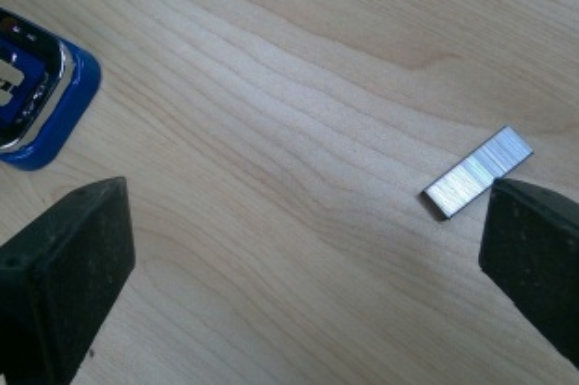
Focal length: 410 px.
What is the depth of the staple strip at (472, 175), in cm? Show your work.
True size ~ 3.6 cm
Opposite edges: (435, 205), (520, 138)
Size in pixels = sqrt((520 - 435)**2 + (205 - 138)**2) = 108 px
Depth = focal length * true size / size in pixels = 410 * 3.6 / 108 = 13.7 cm
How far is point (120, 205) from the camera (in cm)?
8.9
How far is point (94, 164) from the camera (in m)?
0.167
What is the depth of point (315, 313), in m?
0.141
